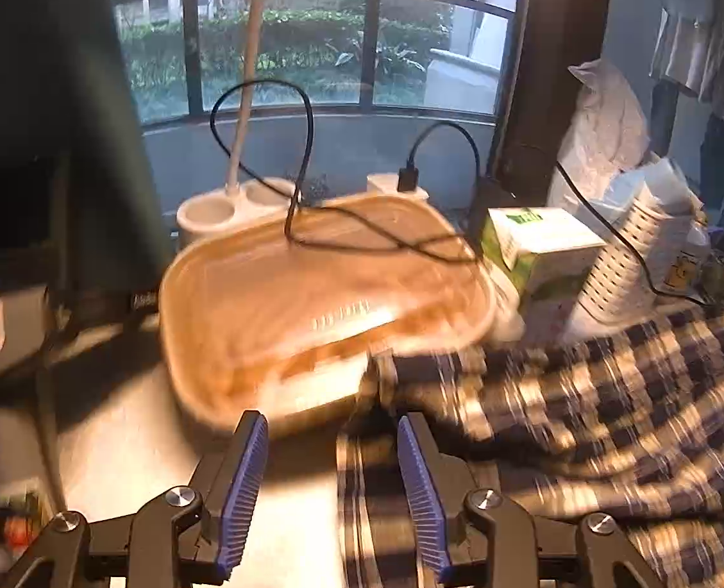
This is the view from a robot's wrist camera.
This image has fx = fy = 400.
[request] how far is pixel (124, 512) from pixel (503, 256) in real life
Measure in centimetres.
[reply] 23.5 centimeters
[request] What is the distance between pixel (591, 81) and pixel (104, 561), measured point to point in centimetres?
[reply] 42.8 centimeters
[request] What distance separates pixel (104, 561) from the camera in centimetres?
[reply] 5.4 centimeters
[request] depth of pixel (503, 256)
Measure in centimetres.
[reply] 19.8 centimeters
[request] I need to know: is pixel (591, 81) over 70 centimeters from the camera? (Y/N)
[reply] N
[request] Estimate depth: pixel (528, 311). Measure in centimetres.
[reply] 20.9 centimeters
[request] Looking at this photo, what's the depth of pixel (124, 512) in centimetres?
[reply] 14.7 centimeters
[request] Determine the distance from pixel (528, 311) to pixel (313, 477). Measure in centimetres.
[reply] 14.6 centimeters
